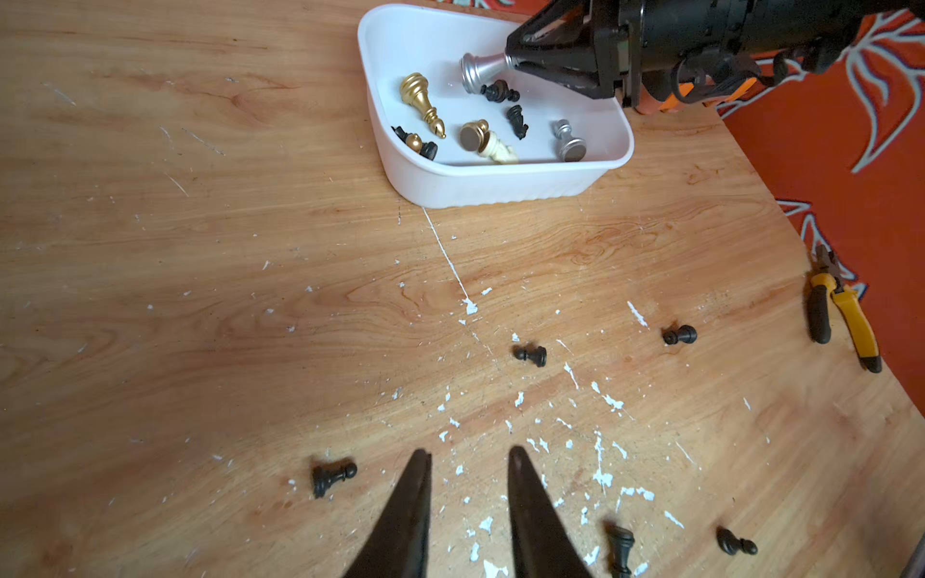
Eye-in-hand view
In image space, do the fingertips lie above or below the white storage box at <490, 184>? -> below
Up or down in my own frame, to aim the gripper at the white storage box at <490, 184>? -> up
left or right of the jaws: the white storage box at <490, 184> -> right
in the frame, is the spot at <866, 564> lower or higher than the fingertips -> lower
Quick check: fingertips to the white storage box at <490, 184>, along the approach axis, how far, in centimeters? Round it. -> ~20 cm
